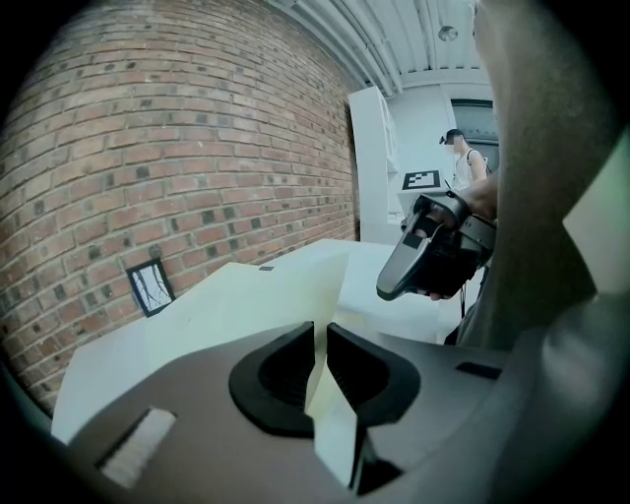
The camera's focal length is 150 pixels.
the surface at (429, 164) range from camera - 159 centimetres
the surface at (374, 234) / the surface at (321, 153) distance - 78 centimetres
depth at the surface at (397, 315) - 27 centimetres
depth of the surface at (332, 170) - 97 centimetres
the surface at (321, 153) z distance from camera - 86 centimetres
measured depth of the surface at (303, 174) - 77 centimetres
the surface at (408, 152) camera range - 169 centimetres
